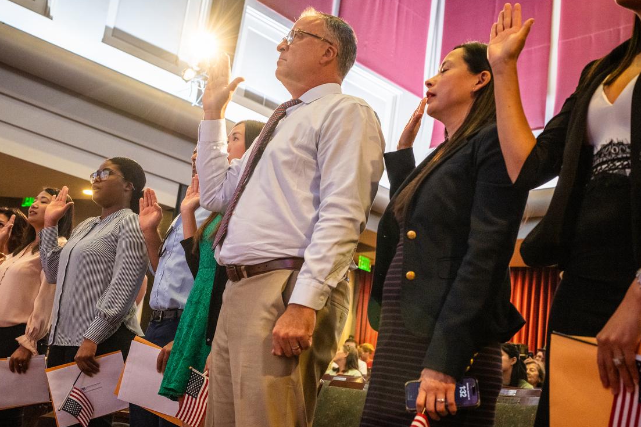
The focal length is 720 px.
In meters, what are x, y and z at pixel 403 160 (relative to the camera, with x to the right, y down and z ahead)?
(0.23, -0.15, 2.04)

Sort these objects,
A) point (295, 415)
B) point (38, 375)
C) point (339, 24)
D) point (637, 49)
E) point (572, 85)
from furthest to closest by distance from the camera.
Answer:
point (572, 85), point (38, 375), point (339, 24), point (295, 415), point (637, 49)

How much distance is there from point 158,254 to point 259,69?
18.7 ft

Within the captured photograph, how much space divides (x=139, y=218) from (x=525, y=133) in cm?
206

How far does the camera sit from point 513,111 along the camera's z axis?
147cm

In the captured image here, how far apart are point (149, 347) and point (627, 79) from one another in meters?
1.92

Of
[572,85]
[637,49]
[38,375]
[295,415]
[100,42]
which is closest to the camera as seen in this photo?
[637,49]

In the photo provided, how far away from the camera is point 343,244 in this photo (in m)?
1.82

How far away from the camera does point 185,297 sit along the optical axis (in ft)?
9.44

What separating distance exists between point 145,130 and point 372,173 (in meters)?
5.82

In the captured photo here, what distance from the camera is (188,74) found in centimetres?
721

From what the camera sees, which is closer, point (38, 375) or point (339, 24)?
point (339, 24)

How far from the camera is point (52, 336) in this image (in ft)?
10.4

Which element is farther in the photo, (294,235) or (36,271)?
(36,271)

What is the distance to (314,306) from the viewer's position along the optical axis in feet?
5.63

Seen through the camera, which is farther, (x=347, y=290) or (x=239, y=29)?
(x=239, y=29)

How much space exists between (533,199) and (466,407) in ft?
25.2

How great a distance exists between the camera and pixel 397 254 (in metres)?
1.70

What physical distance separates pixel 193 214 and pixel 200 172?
0.67 m

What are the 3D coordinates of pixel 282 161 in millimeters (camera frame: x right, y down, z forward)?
(-104, -142, 1968)

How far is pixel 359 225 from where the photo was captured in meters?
1.89

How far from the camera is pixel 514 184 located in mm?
1450

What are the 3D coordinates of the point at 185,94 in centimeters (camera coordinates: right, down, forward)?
(-143, -126, 761)
